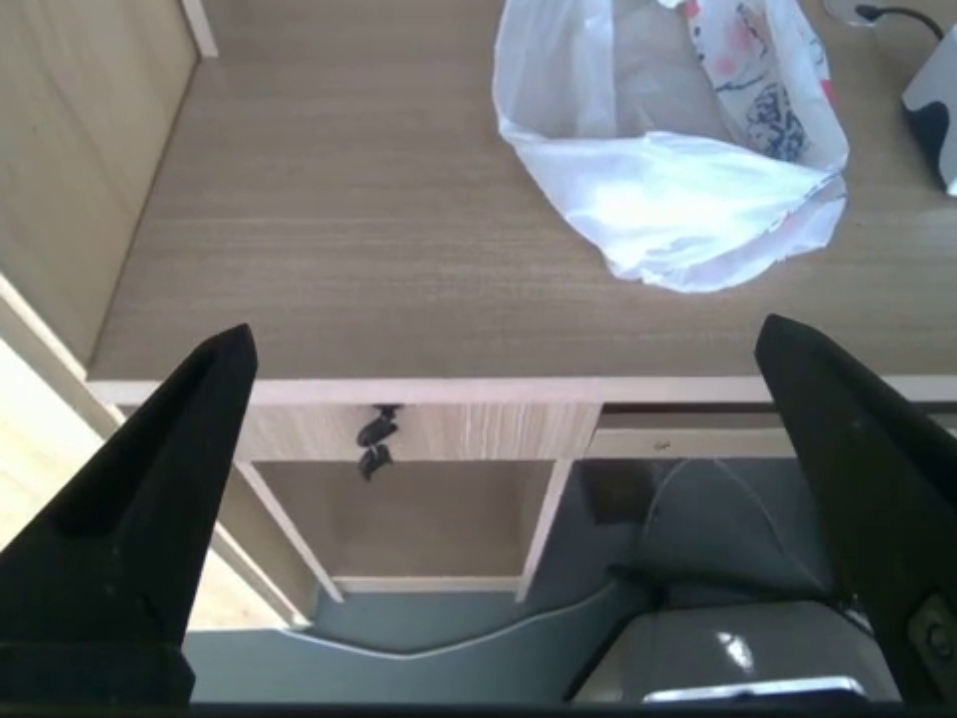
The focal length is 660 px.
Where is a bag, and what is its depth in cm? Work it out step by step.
Location: (688, 206)
Endpoints: (513, 146), (846, 146)
Apparent size = 846 - 513 = 333 px
True size ≈ 19.6 cm
Distance from the camera = focal length * true size / apparent size = 660 * 19.6 / 333 = 38.8 cm
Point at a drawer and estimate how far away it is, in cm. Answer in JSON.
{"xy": [449, 431], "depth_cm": 46.3}
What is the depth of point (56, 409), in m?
0.377
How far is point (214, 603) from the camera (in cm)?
78.2
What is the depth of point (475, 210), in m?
0.453
